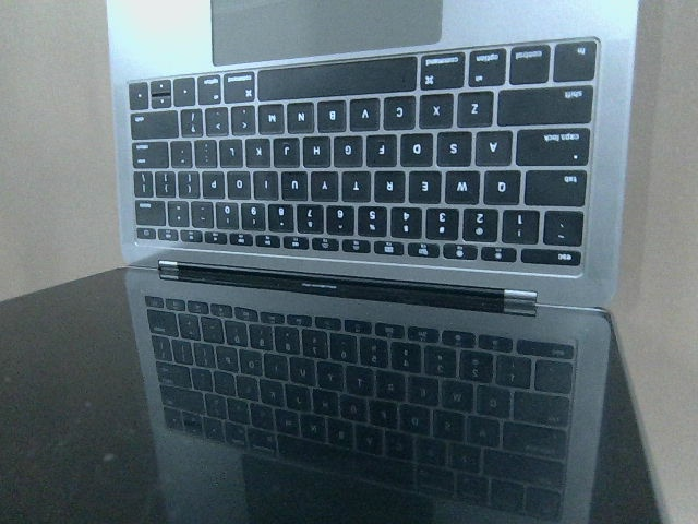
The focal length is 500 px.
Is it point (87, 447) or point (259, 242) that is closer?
point (87, 447)

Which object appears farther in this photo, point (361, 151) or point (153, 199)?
point (153, 199)

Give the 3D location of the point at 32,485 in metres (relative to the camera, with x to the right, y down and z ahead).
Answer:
(-0.088, 0.062, 0.138)

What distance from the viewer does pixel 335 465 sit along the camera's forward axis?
0.486 feet

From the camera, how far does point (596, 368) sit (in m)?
0.192

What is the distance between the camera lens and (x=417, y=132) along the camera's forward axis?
10.02 inches

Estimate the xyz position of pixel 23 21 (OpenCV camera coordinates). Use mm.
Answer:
(-239, -175, 366)

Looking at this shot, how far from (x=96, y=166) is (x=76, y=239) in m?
0.059

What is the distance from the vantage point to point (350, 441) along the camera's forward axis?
0.160 meters

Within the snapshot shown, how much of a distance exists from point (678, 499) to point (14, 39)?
509 mm

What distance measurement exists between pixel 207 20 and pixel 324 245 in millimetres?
149

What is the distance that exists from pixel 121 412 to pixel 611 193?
22.0 cm

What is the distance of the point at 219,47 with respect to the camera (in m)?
0.294

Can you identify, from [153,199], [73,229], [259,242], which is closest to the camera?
[259,242]

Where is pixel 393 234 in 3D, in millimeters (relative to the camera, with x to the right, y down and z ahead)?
(23, -14, 267)

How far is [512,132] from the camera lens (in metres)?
0.238

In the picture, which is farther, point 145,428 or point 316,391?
point 316,391

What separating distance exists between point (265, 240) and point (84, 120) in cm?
17.2

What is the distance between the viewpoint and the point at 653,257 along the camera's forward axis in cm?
22.9

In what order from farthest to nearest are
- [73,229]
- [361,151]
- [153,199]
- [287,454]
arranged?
[73,229], [153,199], [361,151], [287,454]

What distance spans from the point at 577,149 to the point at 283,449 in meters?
0.179

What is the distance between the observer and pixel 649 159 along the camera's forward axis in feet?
0.735

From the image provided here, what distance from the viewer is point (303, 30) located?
27.2cm
